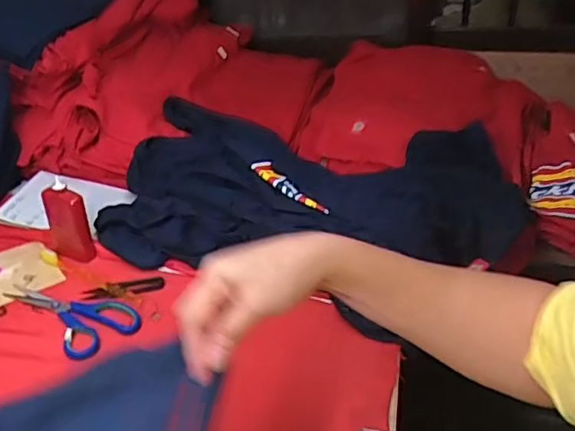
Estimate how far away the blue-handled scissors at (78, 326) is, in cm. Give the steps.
Edges: (5, 295), (139, 313)
Physical span parallel to the image plane ~ 16.3 cm
Span in pixels = sqrt((139 - 5)**2 + (313 - 295)**2) = 135 px
Focal length ~ 560 px
Distance from the camera = focal length * physical span / span in pixels = 560 * 16.3 / 135 = 67.6 cm
